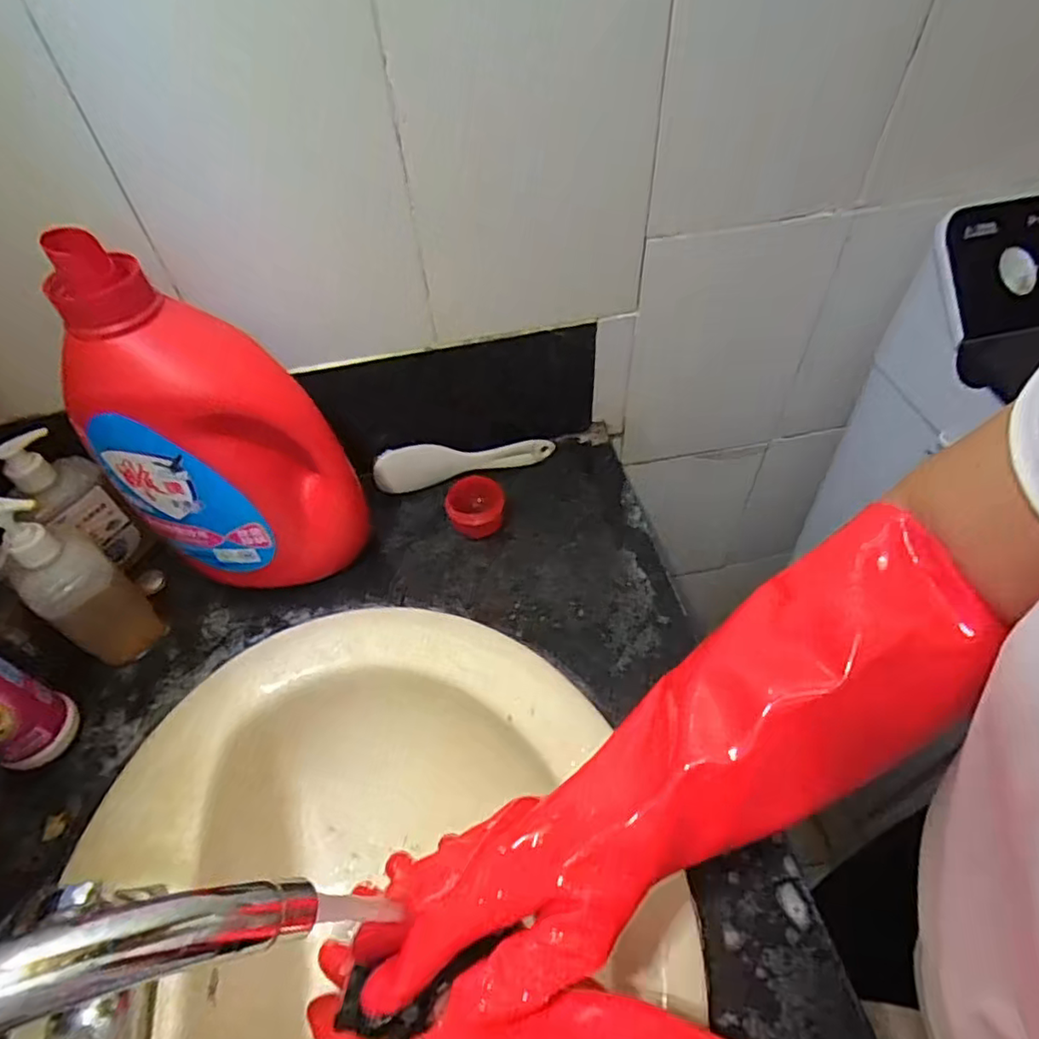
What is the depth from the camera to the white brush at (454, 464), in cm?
66.3
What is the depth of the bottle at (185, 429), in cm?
49.6
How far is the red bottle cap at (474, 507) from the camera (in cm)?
62.3
